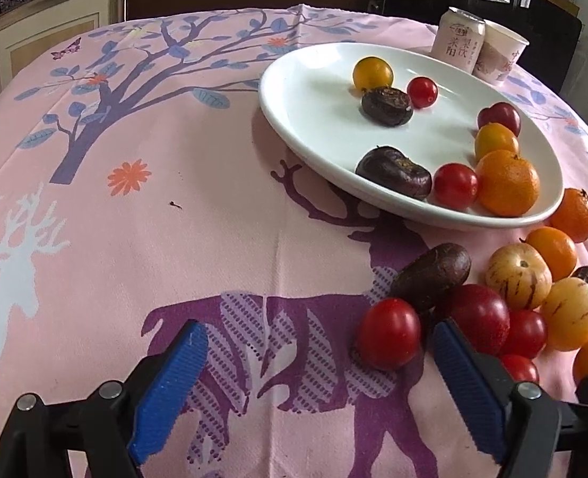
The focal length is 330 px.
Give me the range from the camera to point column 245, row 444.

Its depth is about 115 millimetres.

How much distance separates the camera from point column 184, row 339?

I'd estimate 102 millimetres.

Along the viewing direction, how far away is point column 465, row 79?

Close to 289 millimetres.

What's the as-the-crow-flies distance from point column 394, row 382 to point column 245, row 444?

It comes to 72 millimetres.

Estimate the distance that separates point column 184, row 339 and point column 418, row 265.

Just about 100 millimetres.

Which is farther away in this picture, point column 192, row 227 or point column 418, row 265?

Point column 192, row 227, it's more distant.

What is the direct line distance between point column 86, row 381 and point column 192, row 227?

Approximately 102 millimetres.

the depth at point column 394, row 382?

The depth is 135 millimetres.

